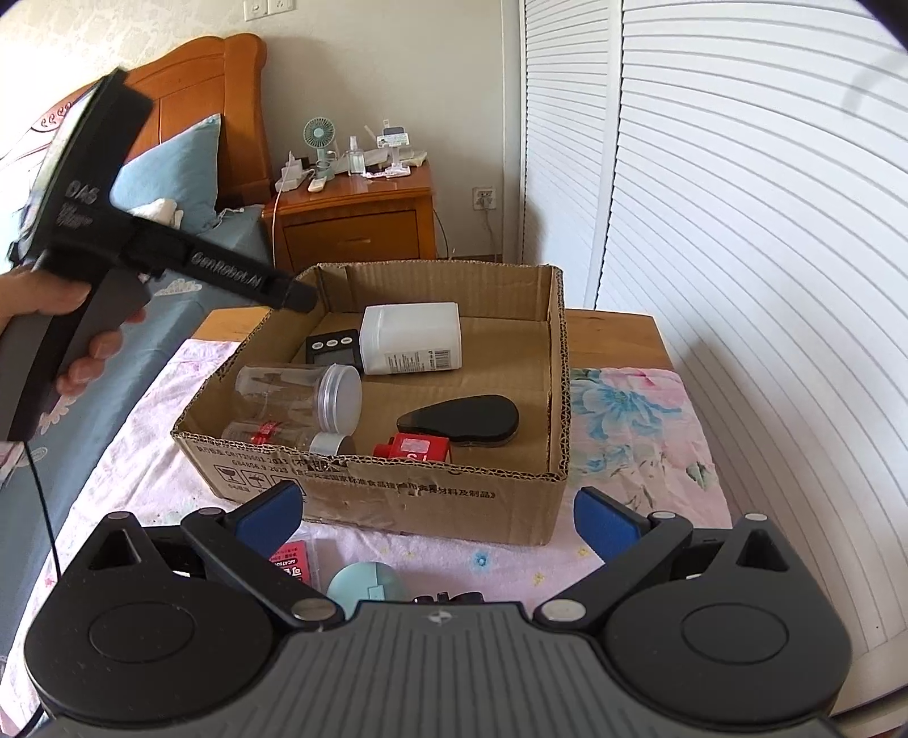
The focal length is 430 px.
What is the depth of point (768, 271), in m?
0.314
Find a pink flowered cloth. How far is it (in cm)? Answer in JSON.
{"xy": [638, 444], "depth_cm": 30.2}
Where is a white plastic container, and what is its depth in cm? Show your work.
Location: (414, 336)
Edge pixels: (360, 341), (460, 334)
Apparent size = sqrt((460 - 360)^2 + (341 - 334)^2) = 100 px
True size ≈ 8.2 cm
Depth = focal length * true size / apparent size = 430 * 8.2 / 100 = 35.3 cm
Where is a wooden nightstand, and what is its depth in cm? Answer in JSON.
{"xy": [357, 218], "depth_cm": 106.6}
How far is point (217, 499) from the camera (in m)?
0.294
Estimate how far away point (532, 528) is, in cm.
23.2
